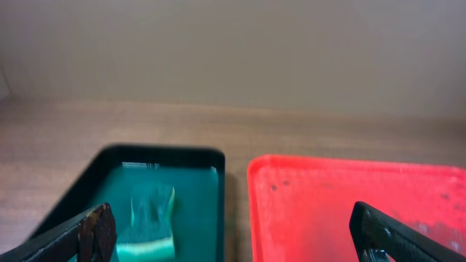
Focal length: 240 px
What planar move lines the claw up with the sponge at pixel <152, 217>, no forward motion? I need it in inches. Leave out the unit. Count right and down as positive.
[-3.6, 5.3]
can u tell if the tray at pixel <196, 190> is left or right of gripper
left
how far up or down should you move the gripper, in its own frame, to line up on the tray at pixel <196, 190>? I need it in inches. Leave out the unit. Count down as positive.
6.1
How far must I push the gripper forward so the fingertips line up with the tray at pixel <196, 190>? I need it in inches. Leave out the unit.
7.9
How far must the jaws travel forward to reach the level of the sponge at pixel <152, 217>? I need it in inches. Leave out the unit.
5.0
